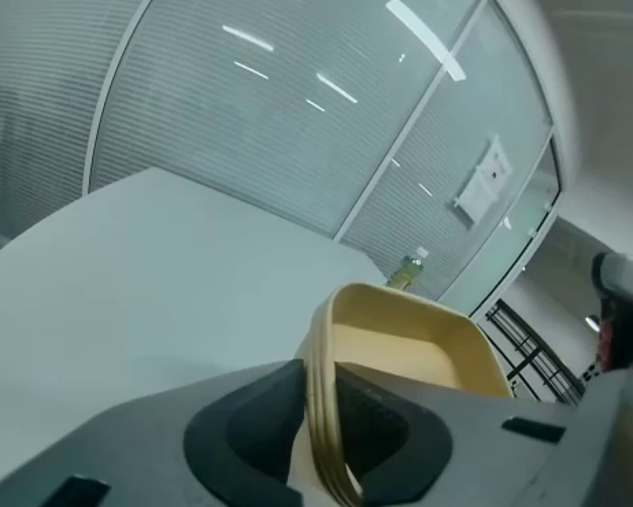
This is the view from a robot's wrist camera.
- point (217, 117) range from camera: 0.59 m
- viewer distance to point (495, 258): 1.45 m
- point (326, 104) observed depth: 0.67 m
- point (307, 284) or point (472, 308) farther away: point (472, 308)
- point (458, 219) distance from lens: 1.11 m
